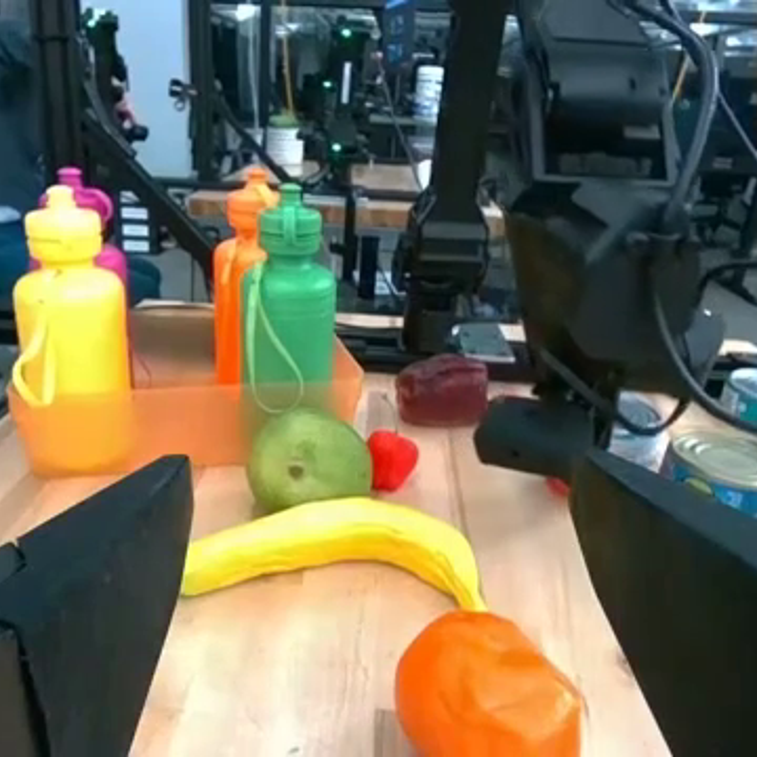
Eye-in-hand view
How far are the fingers' ends from the banana in m?
0.296m.

If we only count the gripper's forward direction, how far is the red toy strawberry from the fingertips in m?
0.341m.

